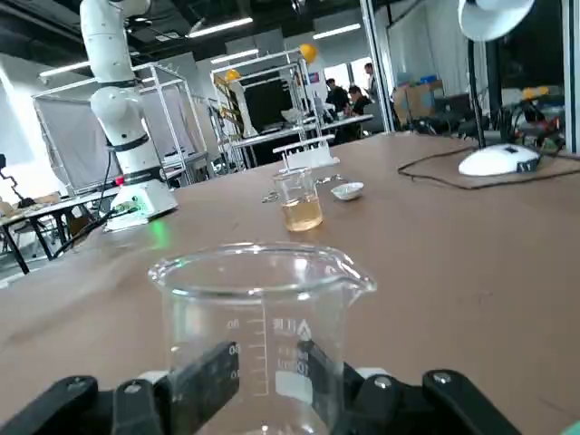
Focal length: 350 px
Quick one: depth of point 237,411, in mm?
114 millimetres
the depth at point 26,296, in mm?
652 millimetres
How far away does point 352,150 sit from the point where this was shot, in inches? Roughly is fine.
57 inches
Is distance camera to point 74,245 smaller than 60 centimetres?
no
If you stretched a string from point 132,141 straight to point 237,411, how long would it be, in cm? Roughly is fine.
106 centimetres
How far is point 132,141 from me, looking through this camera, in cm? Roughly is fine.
103 centimetres
